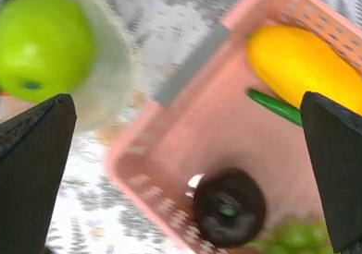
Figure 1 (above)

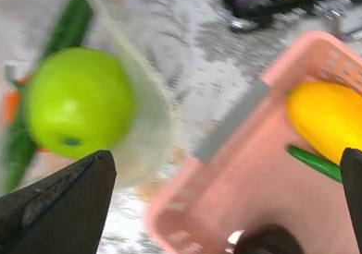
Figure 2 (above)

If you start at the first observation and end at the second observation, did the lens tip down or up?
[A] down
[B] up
B
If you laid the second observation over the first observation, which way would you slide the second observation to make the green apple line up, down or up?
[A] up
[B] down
A
